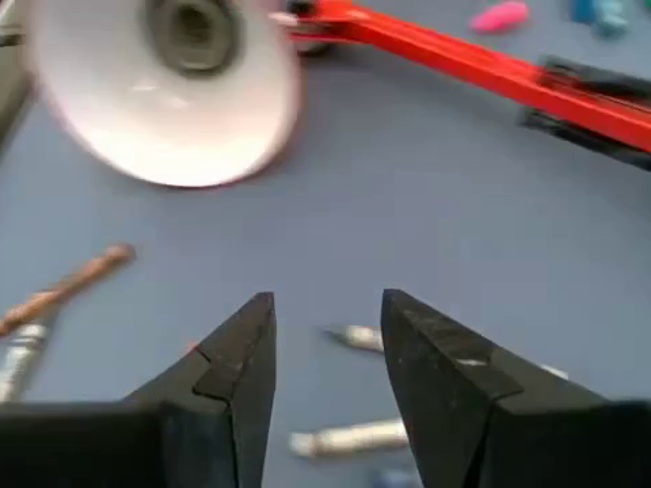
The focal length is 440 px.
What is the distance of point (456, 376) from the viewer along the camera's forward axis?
0.228 ft

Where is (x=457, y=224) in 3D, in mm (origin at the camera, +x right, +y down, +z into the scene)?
(61, -9, 212)

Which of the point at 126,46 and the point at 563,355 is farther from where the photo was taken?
the point at 126,46

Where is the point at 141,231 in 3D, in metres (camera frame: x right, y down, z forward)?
(-0.101, -0.007, 0.235)

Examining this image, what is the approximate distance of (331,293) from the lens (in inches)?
8.03

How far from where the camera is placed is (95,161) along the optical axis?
0.872ft

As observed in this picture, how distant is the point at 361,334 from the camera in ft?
0.613

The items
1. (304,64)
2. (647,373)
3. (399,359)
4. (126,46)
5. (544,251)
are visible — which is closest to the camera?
(399,359)

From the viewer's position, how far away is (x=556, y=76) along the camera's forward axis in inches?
7.78

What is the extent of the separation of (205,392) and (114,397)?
163 millimetres

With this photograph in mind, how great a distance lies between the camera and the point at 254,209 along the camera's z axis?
0.759ft

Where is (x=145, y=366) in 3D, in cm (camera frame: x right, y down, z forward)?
(-8.4, 5.7, 19.9)

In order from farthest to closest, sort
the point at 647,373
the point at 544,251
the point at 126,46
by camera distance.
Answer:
the point at 126,46, the point at 544,251, the point at 647,373

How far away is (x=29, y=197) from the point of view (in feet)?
0.856

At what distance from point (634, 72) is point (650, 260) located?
107 mm

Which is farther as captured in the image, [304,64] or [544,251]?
[304,64]

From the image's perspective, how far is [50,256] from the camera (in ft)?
0.776

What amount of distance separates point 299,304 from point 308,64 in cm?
15.8

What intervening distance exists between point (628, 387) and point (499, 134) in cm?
12.5

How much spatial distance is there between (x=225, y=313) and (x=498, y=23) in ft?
0.728

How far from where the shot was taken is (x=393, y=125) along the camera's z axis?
0.244 meters

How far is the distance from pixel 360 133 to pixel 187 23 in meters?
0.114
